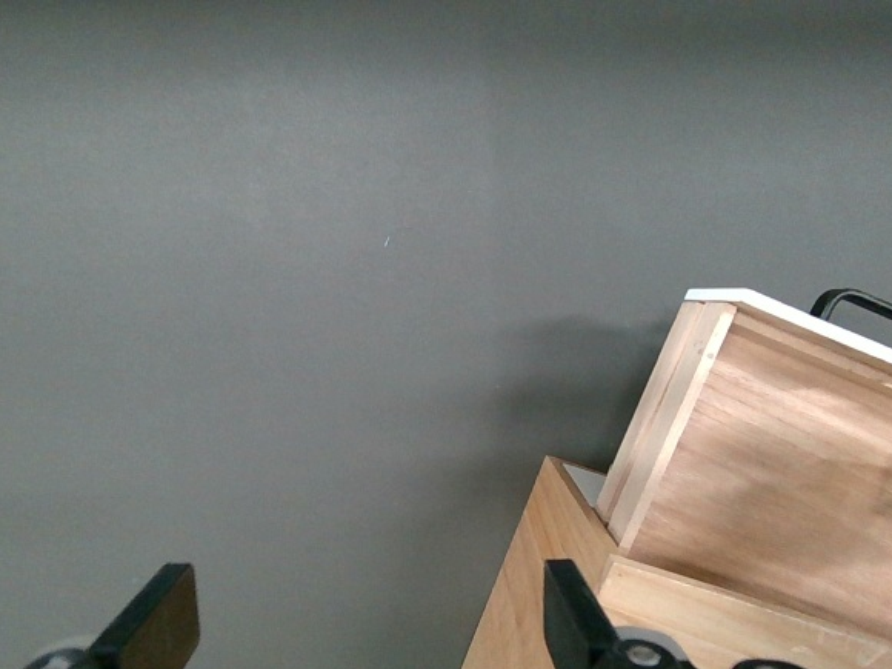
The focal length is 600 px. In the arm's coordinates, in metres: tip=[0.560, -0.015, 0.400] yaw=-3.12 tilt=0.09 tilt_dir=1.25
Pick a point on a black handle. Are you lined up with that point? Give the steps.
Black handle: at (831, 299)
Spot straight below the gripper: (412, 367)
Offset right in the image ≈ 0.293 m
Offset up in the image ≈ 0.066 m
Image right, in the arm's axes = (cos(yaw), sin(yaw)) = (cos(-3.12), sin(-3.12)) = (-1.000, -0.022)
Image up, in the arm's axes = (-sin(yaw), cos(yaw)) = (0.022, -1.000)
Move = offset right * image right + offset up * image up = 0.293 * (-1.000, -0.022) + 0.066 * (0.022, -1.000) = (-0.292, -0.072) m
Target = tip + move = (0.560, -0.015) + (-0.292, -0.072) = (0.268, -0.087) m
Distance to move = sqrt((-0.292)^2 + (-0.072)^2) = 0.301 m
Lined up (within 0.02 m)? 0.301 >= 0.02, so no
